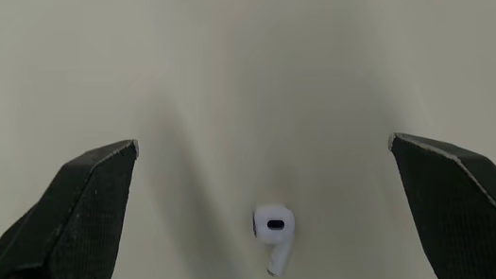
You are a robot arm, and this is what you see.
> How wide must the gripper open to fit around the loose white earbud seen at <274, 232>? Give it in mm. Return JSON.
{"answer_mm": 13}
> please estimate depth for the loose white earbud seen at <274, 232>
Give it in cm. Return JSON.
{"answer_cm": 13}
